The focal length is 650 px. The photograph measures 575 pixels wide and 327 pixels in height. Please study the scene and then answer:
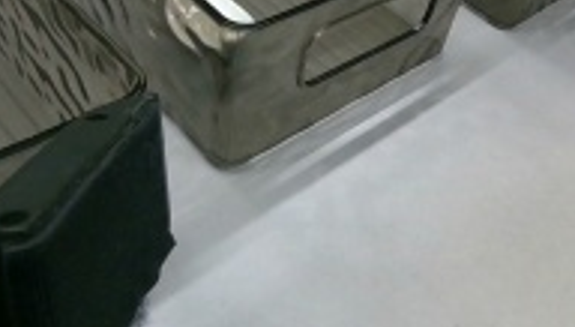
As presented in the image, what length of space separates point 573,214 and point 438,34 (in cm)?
11.1

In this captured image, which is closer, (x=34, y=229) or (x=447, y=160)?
(x=34, y=229)

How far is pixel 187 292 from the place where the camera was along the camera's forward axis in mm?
238

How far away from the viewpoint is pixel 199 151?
0.919 feet

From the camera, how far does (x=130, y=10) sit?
272mm

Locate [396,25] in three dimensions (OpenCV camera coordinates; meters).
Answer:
(0.061, -0.076, 0.351)

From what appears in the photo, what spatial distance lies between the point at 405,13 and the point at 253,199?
0.15 m

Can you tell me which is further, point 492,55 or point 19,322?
point 492,55

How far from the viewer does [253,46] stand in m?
0.23

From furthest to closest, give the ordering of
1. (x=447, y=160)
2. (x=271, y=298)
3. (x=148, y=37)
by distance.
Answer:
(x=447, y=160) > (x=148, y=37) > (x=271, y=298)

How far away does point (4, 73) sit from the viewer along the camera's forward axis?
29.1 cm

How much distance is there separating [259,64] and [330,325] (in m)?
0.10

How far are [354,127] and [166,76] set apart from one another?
8.8 centimetres

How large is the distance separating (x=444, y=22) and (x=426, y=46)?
0.01 meters

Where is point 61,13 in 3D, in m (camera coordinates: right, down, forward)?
(-0.075, -0.050, 0.222)

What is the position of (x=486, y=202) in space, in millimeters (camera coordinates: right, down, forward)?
(87, 17, 280)

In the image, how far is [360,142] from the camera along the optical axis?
294 millimetres

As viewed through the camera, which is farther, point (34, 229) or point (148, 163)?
point (148, 163)

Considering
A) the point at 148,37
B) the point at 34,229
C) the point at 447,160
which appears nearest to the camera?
the point at 34,229

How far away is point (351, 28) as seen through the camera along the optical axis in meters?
0.34

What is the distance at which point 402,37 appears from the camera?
0.985ft

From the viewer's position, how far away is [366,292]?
24.6 centimetres

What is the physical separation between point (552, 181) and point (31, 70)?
0.762 ft
